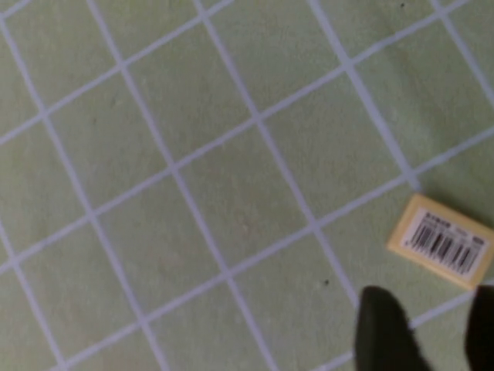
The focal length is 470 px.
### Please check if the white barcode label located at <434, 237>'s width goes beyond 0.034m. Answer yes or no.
no

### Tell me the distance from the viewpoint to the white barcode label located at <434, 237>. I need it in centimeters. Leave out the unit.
17.9

